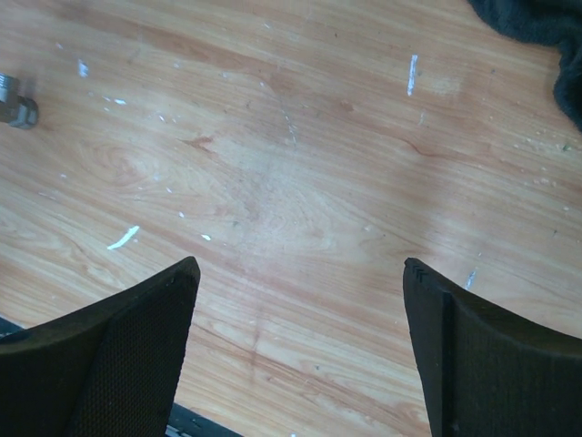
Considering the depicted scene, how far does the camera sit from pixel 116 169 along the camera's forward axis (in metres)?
0.316

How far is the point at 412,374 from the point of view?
27.0 cm

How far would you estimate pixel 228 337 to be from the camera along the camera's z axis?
30.3cm

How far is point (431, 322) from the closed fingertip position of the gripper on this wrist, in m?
0.055

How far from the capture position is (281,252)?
28.7 centimetres

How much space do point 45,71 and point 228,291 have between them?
0.231 m

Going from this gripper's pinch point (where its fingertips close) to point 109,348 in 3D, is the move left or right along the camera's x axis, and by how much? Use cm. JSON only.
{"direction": "left", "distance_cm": 4.3}

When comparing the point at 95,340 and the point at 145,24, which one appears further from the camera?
the point at 145,24

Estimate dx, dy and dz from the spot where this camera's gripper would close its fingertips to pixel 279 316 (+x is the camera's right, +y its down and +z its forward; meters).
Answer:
(-0.012, 0.054, 0.142)

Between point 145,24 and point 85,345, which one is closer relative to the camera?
point 85,345

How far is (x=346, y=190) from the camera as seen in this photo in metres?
0.272

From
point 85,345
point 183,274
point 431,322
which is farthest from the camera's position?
point 183,274

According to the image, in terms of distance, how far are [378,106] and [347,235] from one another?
9.1cm

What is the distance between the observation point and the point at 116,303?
101mm

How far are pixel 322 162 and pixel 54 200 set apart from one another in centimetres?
22.6

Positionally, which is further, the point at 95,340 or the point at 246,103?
the point at 246,103

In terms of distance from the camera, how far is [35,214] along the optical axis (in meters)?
0.339

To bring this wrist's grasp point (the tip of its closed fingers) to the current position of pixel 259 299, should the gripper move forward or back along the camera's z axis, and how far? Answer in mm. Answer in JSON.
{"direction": "forward", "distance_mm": 145}

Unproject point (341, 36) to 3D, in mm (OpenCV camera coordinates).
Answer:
(35, -124, 264)

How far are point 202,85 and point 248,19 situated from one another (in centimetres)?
5.7

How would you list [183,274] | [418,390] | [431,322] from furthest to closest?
[418,390], [183,274], [431,322]

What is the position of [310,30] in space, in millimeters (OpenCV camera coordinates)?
(14, -130, 269)

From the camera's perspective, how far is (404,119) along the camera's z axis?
0.258 m

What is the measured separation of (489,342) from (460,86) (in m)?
0.218

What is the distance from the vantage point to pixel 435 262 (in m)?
0.260

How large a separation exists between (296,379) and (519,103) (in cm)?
24.5

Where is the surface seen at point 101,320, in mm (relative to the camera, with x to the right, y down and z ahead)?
(-41, 22, 88)
